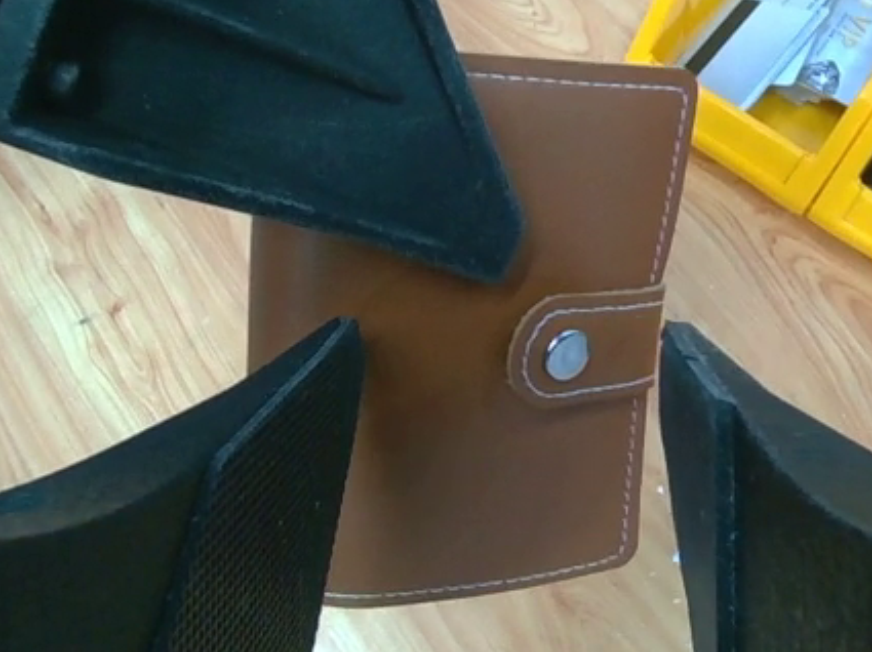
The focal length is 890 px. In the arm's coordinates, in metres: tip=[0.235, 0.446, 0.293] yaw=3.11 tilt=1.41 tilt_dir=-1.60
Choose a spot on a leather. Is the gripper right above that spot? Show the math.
Leather: at (491, 499)
Spot straight below the gripper: (511, 370)
Gap right in the image ≈ -0.003 m
Gap up in the image ≈ -0.018 m
Image right, in the arm's axes = (cos(yaw), sin(yaw)) = (cos(3.11), sin(3.11)) = (-1.000, 0.032)
Image up, in the arm's axes = (-sin(yaw), cos(yaw)) = (-0.032, -1.000)
Move = gap right * image right + gap up * image up = -0.003 * (-1.000, 0.032) + (-0.018) * (-0.032, -1.000) = (0.004, 0.018) m
Goal = tip + move = (0.235, 0.446) + (0.004, 0.018) = (0.239, 0.464) m
Length of the move = sqrt(0.004^2 + 0.018^2) = 0.018 m
Lined up (within 0.02 m)? 0.018 < 0.02, so yes
